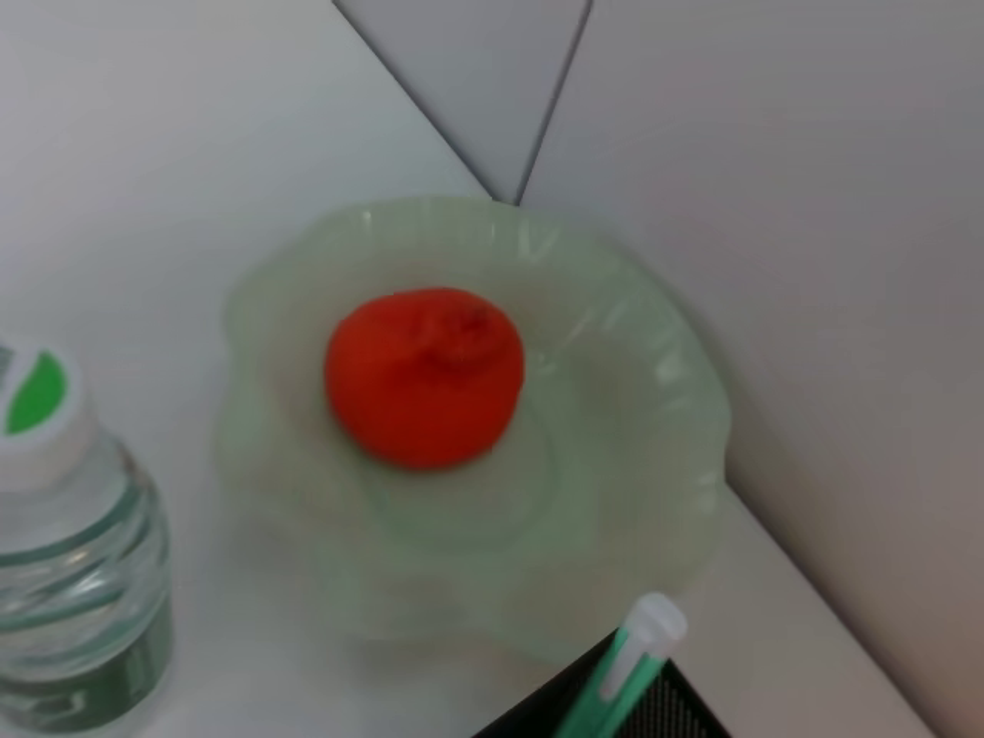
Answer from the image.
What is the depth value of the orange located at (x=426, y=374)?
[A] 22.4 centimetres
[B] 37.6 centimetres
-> B
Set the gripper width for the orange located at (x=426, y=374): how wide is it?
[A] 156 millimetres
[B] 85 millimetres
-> B
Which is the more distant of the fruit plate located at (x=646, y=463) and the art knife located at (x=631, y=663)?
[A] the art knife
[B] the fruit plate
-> B
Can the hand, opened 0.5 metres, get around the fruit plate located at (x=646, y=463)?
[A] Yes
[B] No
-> A
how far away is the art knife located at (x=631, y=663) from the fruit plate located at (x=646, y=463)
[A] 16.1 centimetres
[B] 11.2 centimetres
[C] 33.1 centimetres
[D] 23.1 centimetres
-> A
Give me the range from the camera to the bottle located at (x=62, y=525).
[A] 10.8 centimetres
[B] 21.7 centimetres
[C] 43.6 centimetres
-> B
